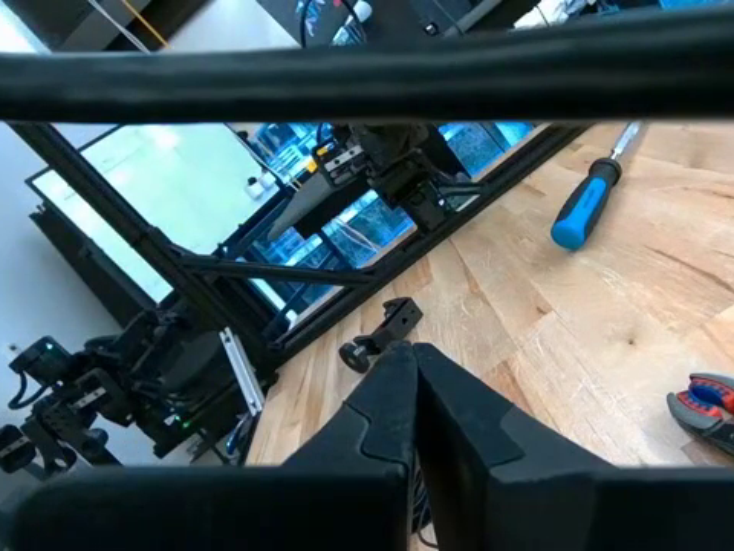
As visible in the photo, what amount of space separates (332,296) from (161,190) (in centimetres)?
244.2

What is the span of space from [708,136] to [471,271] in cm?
26.9

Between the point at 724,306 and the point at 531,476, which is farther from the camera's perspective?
the point at 724,306

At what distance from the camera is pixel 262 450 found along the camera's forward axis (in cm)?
61.3

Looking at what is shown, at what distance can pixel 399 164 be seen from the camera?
0.718 metres

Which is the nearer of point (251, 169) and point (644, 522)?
point (644, 522)

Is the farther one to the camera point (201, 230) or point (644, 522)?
point (201, 230)

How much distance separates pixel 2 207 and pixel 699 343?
343.7cm

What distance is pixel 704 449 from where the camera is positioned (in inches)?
9.57

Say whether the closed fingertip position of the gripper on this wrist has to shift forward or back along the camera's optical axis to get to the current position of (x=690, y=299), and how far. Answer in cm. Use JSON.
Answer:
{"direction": "forward", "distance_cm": 21.5}

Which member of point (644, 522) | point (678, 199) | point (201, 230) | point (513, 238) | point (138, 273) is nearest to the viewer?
point (644, 522)

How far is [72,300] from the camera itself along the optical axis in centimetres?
290.1

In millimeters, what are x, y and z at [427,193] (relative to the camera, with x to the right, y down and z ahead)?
(91, -123, 744)

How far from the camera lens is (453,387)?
81 mm

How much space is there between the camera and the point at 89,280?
2.907 meters

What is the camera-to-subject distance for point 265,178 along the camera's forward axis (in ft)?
10.958

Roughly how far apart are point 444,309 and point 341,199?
1.836 ft

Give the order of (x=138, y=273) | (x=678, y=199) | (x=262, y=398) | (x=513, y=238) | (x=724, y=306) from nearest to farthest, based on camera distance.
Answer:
(x=724, y=306)
(x=678, y=199)
(x=513, y=238)
(x=262, y=398)
(x=138, y=273)

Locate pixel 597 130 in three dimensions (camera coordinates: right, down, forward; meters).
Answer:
(0.311, -0.195, 0.665)

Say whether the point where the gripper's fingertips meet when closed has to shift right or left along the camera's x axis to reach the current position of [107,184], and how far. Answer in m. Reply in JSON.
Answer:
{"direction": "left", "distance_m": 0.396}

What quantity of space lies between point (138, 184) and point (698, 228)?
3006 mm

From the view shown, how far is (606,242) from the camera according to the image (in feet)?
1.455

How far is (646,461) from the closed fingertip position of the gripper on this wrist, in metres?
0.219

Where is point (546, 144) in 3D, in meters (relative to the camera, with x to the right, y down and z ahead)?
(0.266, -0.194, 0.730)

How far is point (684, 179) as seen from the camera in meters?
0.435

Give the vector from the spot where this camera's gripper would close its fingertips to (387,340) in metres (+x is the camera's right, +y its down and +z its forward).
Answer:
(0.013, 0.056, 0.463)

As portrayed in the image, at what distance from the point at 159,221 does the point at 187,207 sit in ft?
0.626
